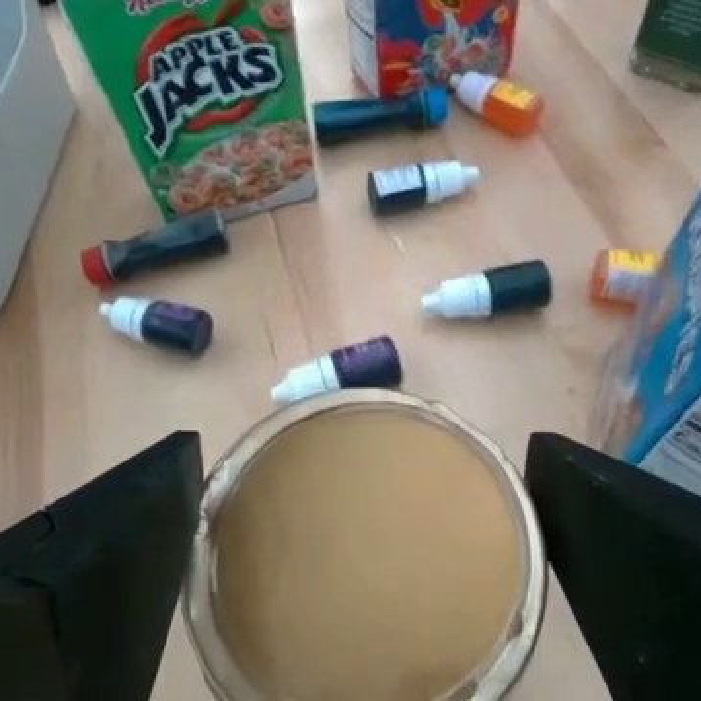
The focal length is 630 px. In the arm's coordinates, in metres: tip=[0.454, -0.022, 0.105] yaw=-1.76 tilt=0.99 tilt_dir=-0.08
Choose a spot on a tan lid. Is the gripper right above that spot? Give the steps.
Tan lid: pixel (363, 555)
Where the gripper would land: (369, 466)
Offset right in the picture ~ -0.001 m
Offset up in the picture ~ -0.016 m
Picture right, in the arm's axes = (cos(yaw), sin(yaw)) = (cos(-1.76), sin(-1.76)) = (-0.188, -0.982)
Picture up, in the arm's axes = (-sin(yaw), cos(yaw)) = (0.982, -0.188)
Move = offset right * picture right + offset up * picture up = -0.001 * (-0.188, -0.982) + (-0.016) * (0.982, -0.188) = (-0.016, 0.004) m
Target = tip + move = (0.454, -0.022) + (-0.016, 0.004) = (0.438, -0.018) m
Length of the move = sqrt((-0.016)**2 + 0.004**2) = 0.016 m
Lined up (within 0.02 m)? 0.016 < 0.02, so yes
